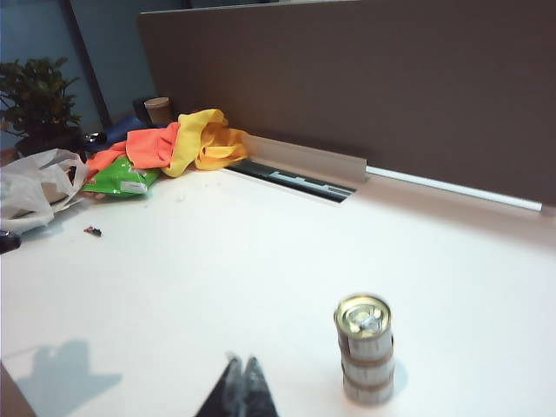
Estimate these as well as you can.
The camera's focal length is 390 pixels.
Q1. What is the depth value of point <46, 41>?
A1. 322cm

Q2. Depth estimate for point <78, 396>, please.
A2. 46cm

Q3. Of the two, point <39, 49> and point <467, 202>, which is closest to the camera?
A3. Point <467, 202>

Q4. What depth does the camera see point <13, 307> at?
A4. 61cm

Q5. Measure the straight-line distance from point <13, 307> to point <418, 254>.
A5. 63cm

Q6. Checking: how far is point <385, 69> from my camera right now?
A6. 71cm

